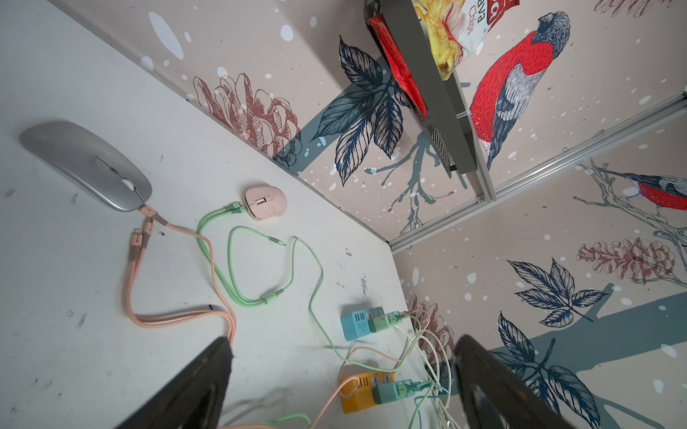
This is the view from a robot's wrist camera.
**How far to the side of the end effector does the mouse located at <61, 142> lie?**
Left: 28.8 cm.

**What distance along the pointing axis separates the jaws from the mouse located at <61, 142>?**
Approximately 18.8 cm.

